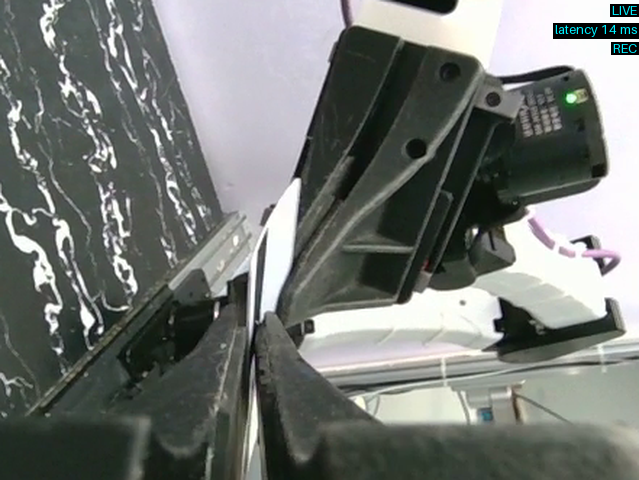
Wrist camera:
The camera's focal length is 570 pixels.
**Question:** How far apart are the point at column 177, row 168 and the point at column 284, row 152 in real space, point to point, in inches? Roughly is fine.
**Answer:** 7 inches

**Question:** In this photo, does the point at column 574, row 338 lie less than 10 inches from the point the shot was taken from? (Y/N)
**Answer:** N

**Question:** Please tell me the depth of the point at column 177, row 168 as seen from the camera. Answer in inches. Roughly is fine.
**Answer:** 27 inches

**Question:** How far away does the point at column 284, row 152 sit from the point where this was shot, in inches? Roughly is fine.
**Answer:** 32 inches

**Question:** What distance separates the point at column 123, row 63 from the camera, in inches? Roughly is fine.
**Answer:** 24 inches

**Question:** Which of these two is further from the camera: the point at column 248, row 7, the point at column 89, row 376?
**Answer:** the point at column 248, row 7

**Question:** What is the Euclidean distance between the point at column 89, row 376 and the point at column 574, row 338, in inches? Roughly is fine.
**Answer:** 17 inches

